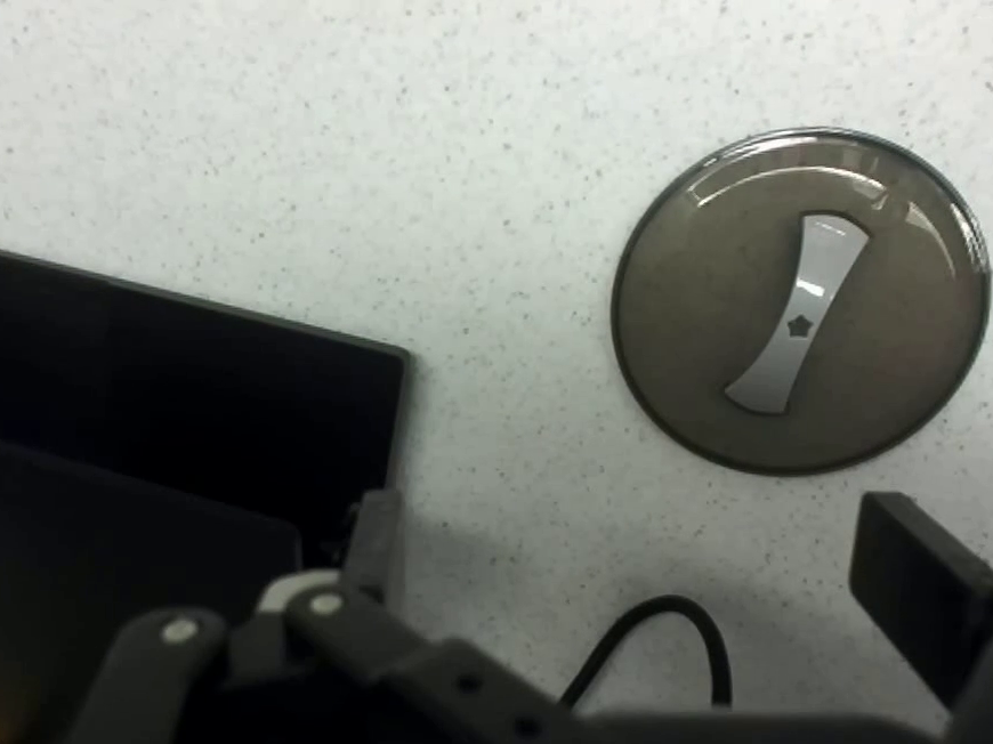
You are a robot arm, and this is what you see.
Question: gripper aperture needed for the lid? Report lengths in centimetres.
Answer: approx. 11.2 cm

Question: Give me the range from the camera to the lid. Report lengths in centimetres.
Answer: approx. 26.5 cm

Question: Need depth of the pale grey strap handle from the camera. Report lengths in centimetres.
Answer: approx. 25.8 cm

